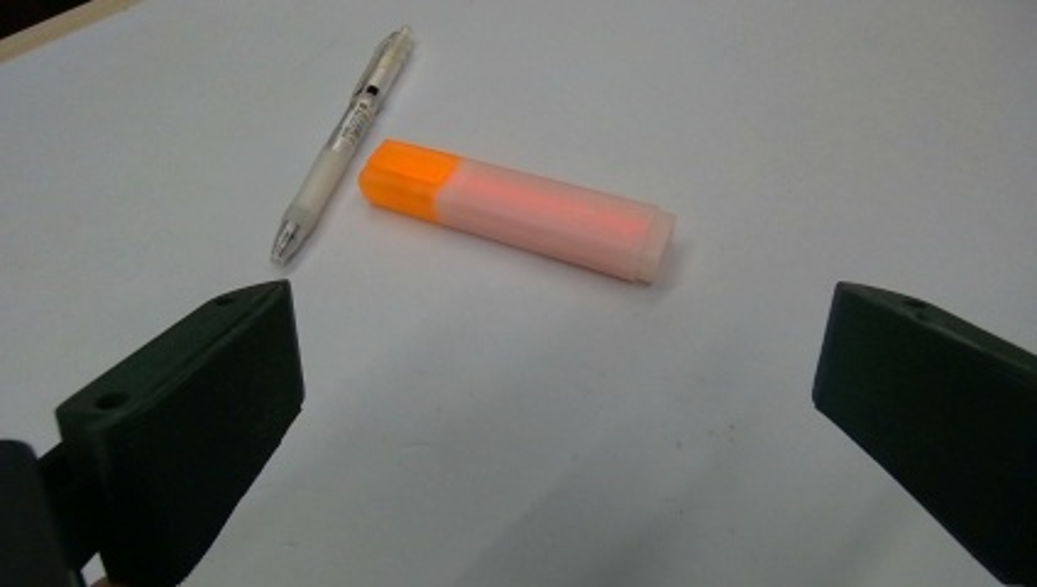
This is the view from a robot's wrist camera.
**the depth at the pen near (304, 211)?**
About 0.206 m

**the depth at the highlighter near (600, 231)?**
About 0.172 m

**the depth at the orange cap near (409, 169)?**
About 0.194 m

